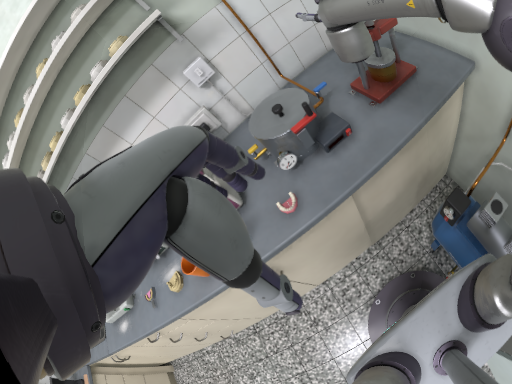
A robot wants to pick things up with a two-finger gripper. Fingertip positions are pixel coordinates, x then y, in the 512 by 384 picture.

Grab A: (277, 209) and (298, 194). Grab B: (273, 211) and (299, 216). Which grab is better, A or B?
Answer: A

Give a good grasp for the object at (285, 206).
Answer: [[281, 217], [300, 192]]

